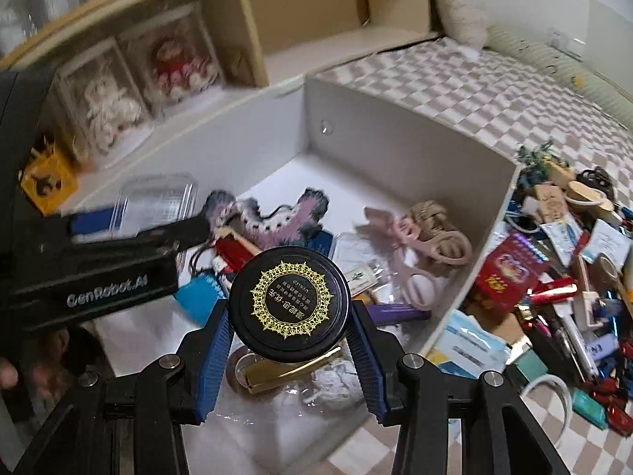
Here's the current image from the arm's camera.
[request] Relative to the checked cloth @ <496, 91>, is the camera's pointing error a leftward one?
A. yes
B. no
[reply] A
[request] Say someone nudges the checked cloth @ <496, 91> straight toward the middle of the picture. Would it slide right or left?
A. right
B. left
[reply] B
